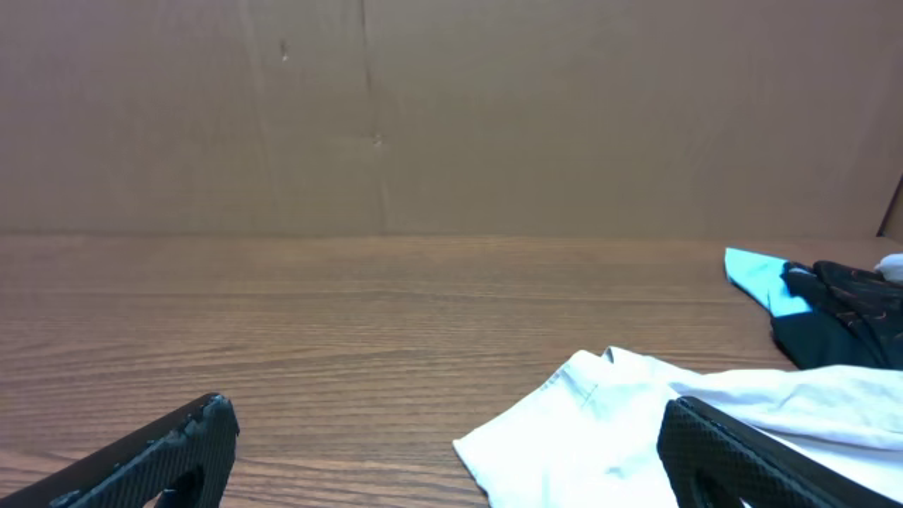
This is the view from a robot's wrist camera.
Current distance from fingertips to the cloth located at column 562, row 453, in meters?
0.242m

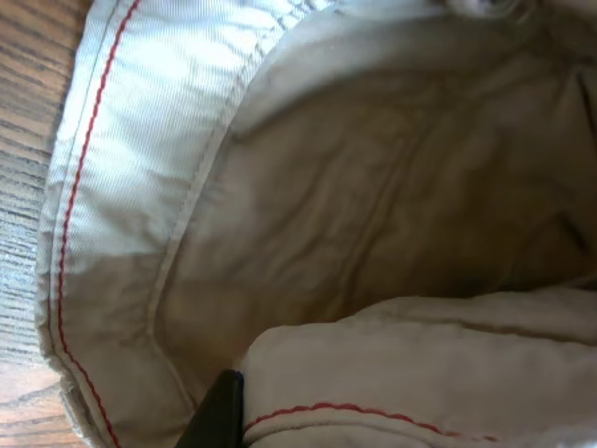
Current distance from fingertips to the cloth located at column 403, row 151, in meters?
0.084m

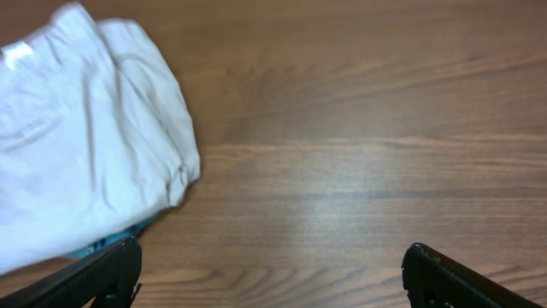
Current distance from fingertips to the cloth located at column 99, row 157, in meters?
0.274m

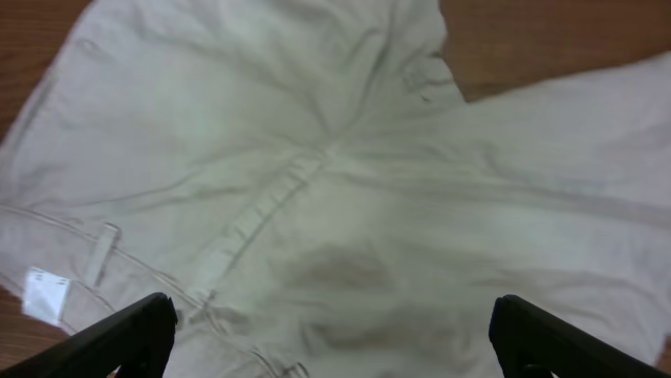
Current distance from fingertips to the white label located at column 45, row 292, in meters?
0.311m

